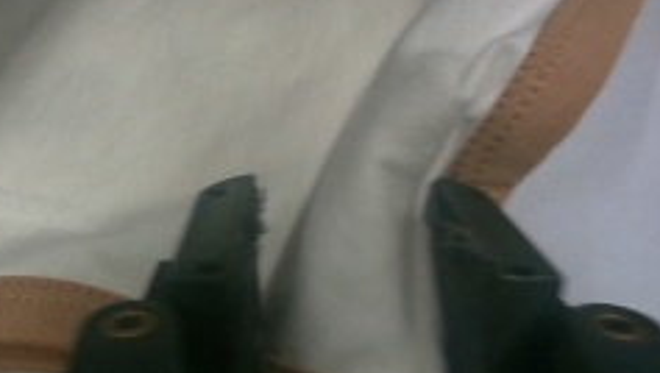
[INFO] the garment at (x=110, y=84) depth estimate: 13.6 centimeters
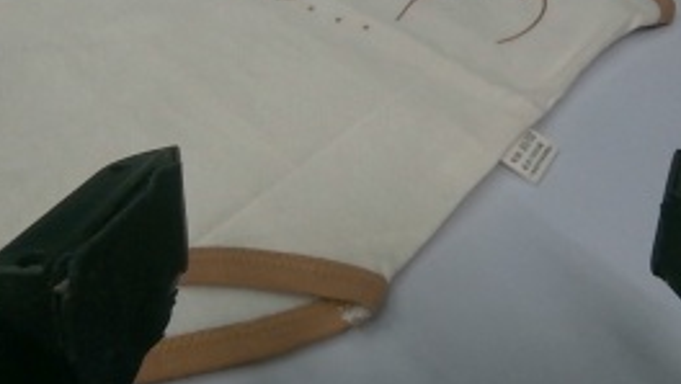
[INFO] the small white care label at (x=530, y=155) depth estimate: 17.8 centimeters
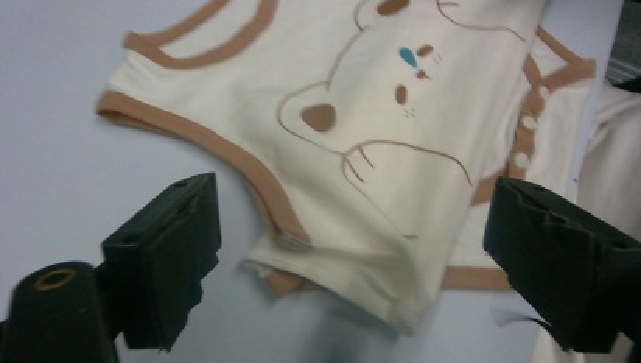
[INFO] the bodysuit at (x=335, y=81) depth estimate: 21.2 centimeters
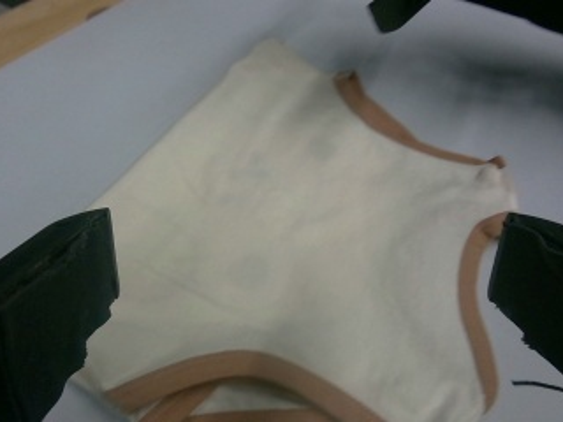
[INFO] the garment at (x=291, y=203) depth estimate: 24.3 centimeters
